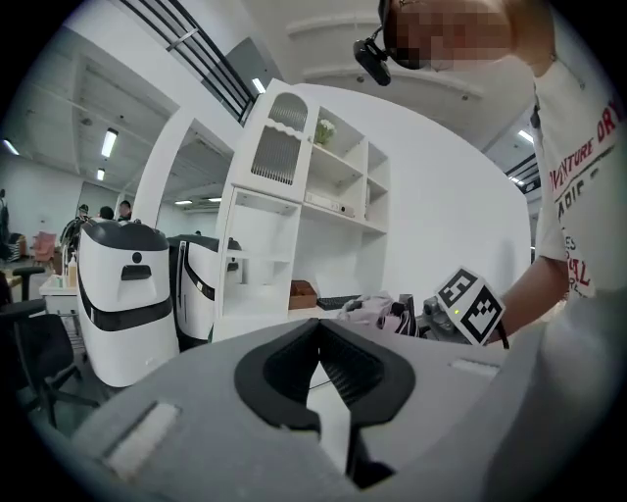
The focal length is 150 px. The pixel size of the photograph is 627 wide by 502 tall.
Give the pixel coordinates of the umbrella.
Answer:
(377, 313)

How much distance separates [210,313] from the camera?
0.967m

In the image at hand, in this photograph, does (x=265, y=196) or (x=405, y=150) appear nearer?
(x=265, y=196)

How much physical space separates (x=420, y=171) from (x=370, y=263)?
2.656 feet

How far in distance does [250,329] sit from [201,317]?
86.1 cm

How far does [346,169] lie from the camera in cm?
81.6

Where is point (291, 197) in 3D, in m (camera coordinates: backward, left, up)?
(-0.591, 0.101, 0.217)

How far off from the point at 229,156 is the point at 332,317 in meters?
2.577

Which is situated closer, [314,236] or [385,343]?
[385,343]

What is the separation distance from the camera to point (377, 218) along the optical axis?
41.81 inches

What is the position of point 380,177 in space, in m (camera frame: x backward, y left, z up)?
(-1.066, -0.521, 0.578)

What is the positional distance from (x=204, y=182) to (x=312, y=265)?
4.001 m

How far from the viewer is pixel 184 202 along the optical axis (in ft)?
13.447

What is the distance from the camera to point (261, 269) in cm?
136.6

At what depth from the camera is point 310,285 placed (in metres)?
0.842

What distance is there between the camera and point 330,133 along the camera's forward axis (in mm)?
773

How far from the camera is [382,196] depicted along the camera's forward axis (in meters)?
1.039

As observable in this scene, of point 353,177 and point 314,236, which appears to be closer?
point 353,177
